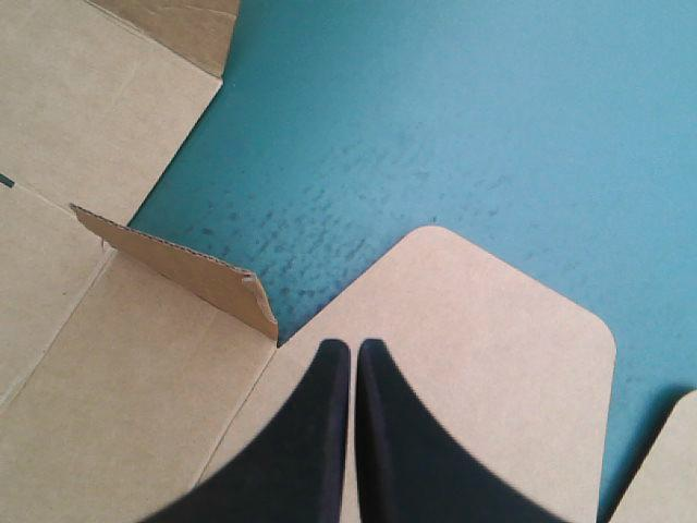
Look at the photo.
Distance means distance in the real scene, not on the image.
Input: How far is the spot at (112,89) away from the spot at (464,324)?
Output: 225 millimeters
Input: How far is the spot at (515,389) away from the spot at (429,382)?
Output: 45 millimeters
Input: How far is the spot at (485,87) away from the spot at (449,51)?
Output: 29 millimeters
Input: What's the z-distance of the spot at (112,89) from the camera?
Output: 289 millimeters
